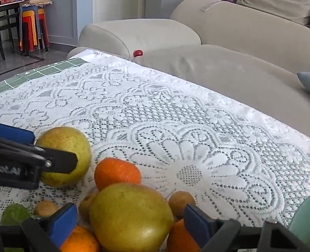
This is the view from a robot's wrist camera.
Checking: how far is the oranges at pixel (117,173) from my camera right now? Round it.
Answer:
It's roughly 20 cm from the lens.
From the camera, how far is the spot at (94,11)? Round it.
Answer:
220 cm.
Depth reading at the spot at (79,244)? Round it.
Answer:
Somewhere near 13 cm.
